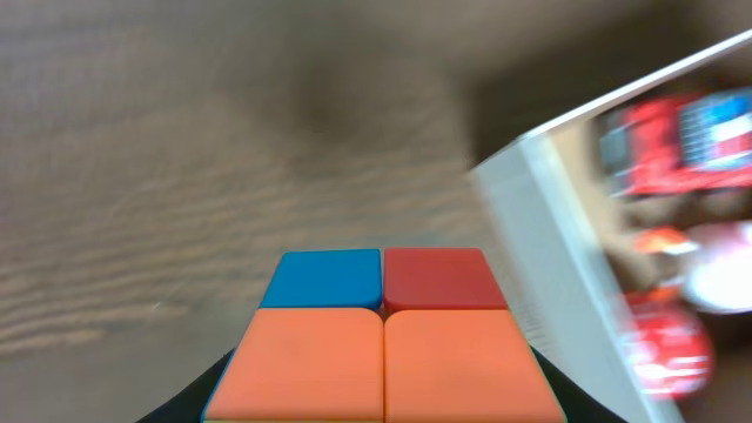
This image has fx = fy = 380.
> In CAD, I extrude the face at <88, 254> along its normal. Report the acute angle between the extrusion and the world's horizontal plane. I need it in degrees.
~90°
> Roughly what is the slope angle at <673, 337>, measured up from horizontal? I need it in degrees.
~21°
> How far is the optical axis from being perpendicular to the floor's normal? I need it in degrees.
~86°
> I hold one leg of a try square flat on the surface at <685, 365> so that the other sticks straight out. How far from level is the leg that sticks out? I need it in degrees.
~86°
